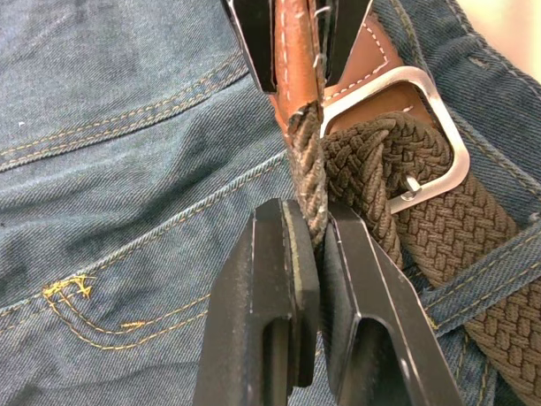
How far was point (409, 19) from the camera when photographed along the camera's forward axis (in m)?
0.117

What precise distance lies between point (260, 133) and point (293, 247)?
6.6cm

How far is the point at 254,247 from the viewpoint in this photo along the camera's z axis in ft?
0.221

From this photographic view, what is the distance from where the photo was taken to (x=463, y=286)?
92 millimetres

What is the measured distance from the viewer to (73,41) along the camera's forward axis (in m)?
0.149

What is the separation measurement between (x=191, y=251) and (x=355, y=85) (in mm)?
77

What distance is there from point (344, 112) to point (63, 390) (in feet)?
0.440

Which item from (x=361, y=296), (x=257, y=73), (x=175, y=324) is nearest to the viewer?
(x=361, y=296)

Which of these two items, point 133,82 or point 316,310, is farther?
point 133,82

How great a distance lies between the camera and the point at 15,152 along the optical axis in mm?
140

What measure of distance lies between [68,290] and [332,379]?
9.8cm

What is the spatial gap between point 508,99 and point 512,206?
0.037 m

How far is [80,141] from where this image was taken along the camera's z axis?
13.8 cm

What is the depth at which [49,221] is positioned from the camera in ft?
0.412

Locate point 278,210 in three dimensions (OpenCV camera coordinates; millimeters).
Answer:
(2, 2, 77)

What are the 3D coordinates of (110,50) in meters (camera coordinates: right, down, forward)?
(-0.069, -0.065, 0.149)

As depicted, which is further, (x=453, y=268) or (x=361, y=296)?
(x=453, y=268)

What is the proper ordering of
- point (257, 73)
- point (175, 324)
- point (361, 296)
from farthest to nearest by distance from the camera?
point (175, 324)
point (257, 73)
point (361, 296)

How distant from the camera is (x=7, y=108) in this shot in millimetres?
146

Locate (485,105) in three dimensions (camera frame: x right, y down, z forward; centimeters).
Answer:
(7.2, -3.2, 11.4)

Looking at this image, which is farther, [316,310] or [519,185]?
[519,185]

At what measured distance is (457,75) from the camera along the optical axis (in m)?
0.118

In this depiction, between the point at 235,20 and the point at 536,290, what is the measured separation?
3.96 inches
